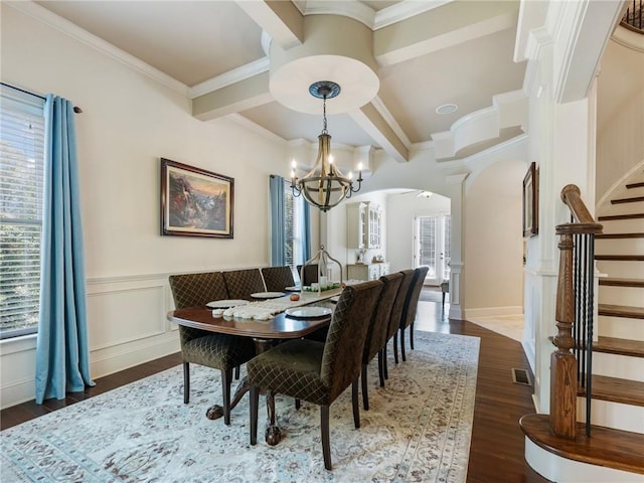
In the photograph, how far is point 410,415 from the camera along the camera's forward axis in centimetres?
222

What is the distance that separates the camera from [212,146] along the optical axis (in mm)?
4023

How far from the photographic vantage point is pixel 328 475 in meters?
1.62

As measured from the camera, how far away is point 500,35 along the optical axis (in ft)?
8.49

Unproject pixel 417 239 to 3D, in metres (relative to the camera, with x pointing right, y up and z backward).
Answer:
(2.90, 0.05, -9.55)

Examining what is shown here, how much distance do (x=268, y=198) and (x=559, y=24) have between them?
388 cm

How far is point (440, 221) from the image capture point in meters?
9.30

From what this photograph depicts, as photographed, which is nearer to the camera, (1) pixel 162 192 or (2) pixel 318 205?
(2) pixel 318 205

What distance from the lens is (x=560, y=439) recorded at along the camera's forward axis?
1.61 m

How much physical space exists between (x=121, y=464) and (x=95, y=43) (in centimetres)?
330

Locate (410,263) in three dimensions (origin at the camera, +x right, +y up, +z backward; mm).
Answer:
(2674, -657, -9523)

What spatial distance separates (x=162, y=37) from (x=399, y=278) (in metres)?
2.90

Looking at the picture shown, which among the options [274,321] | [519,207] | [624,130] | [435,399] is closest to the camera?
[274,321]

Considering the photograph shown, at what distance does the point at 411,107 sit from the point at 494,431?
11.5ft

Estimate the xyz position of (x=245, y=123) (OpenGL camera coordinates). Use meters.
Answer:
(-1.10, 1.69, -4.49)

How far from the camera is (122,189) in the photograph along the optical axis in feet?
10.1

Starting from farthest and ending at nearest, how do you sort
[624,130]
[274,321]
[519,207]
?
1. [519,207]
2. [624,130]
3. [274,321]

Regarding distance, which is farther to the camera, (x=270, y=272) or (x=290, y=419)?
(x=270, y=272)

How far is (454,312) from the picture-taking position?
5.23 meters

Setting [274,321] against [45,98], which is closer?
[274,321]

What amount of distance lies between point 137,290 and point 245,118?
268cm

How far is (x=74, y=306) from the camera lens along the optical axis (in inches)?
102

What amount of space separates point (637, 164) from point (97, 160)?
514cm
